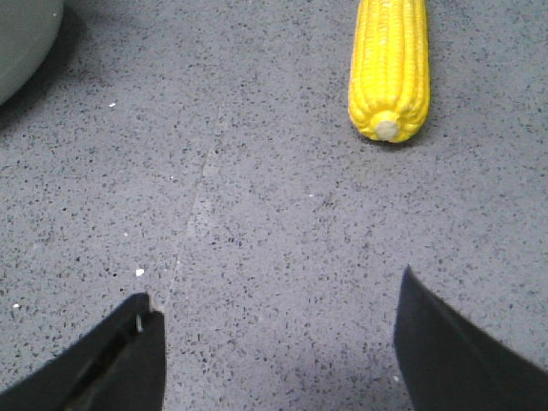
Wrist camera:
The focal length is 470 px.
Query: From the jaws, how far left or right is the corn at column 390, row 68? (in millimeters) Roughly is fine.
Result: Right 69 mm
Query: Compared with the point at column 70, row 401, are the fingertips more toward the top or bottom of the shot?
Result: Top
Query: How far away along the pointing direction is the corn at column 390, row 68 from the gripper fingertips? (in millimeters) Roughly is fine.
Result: About 193 mm
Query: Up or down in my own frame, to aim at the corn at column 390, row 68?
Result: Up
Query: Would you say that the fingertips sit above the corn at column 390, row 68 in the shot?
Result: No
